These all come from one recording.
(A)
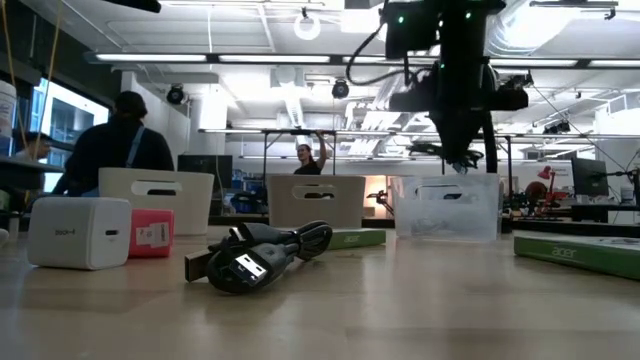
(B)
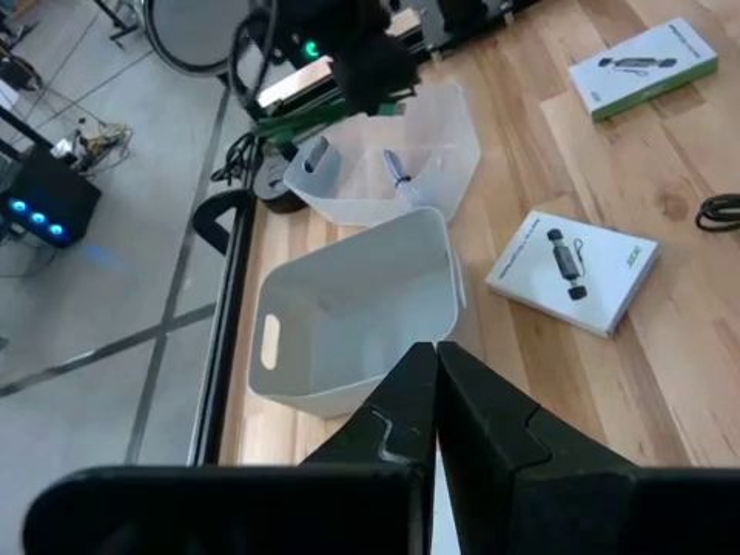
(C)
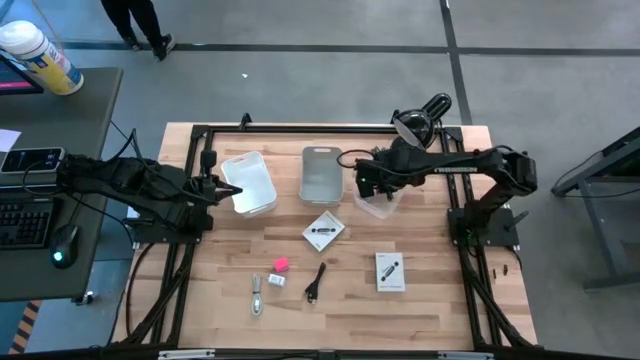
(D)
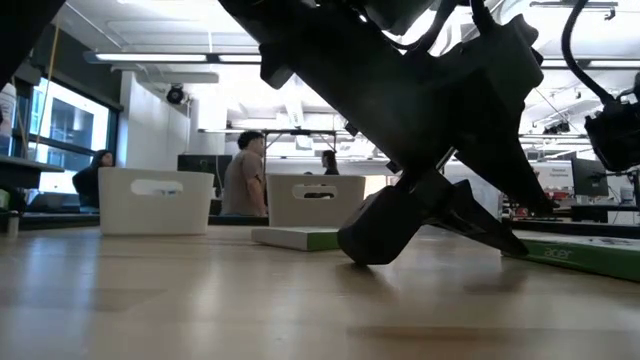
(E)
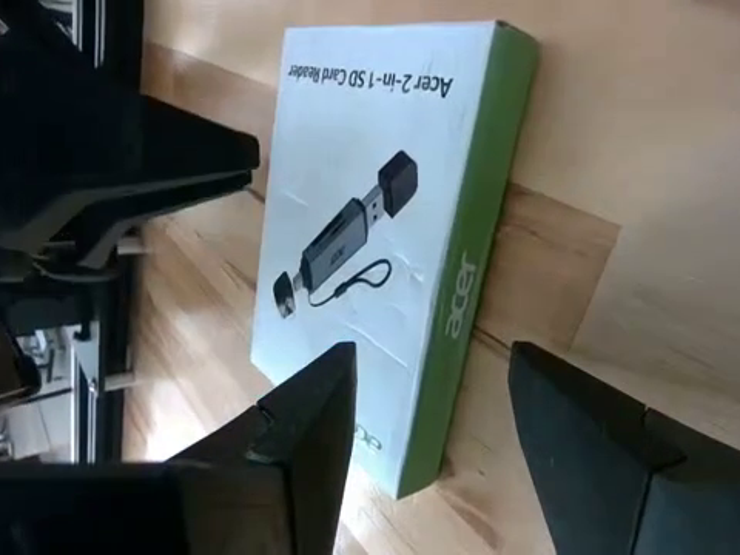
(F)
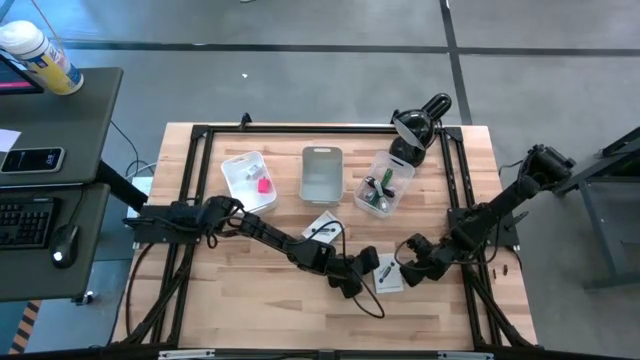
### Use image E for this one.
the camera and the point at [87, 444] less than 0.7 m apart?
yes

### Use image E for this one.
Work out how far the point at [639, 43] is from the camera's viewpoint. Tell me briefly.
I'd say 0.08 m.

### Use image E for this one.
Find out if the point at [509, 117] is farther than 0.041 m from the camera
yes

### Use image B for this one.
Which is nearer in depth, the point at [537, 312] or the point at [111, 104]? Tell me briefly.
The point at [537, 312] is closer.

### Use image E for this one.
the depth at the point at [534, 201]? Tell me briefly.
About 0.10 m from the camera.

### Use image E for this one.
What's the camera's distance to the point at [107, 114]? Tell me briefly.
It's roughly 0.15 m from the lens.

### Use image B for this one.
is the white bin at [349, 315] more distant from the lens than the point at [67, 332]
no

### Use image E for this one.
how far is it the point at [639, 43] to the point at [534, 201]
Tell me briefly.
roughly 0.03 m

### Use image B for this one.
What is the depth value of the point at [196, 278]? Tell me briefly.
Approximately 2.40 m.

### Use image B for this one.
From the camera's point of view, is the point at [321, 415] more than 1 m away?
no

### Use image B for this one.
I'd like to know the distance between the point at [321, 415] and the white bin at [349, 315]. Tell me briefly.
0.11 m or so.

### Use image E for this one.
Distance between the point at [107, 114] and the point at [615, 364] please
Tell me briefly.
Roughly 0.15 m in a straight line.

